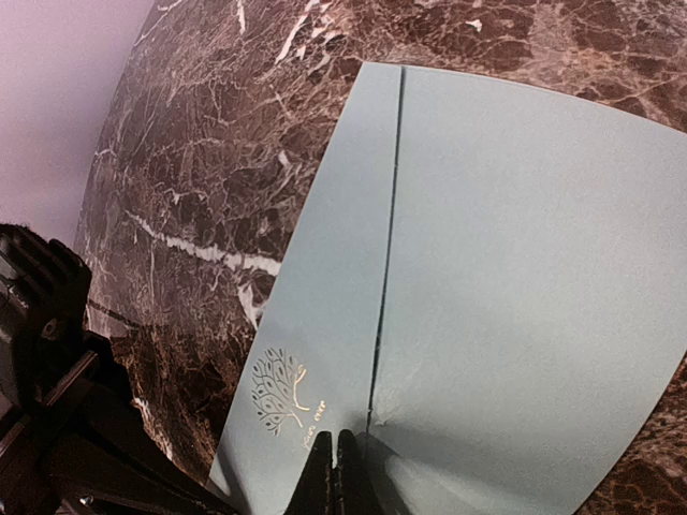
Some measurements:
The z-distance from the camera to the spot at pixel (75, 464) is 4 in.
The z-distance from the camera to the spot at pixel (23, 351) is 3 in.
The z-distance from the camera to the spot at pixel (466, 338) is 3 in.
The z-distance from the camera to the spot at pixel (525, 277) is 3 in.
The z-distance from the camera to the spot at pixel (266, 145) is 6 in.
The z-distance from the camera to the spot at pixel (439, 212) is 3 in.
